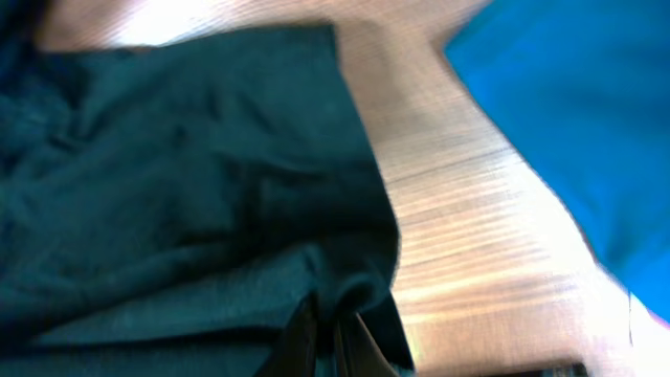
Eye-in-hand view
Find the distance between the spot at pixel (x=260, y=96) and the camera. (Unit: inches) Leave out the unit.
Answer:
9.1
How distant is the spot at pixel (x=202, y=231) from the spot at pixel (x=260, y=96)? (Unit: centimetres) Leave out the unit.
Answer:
11.5
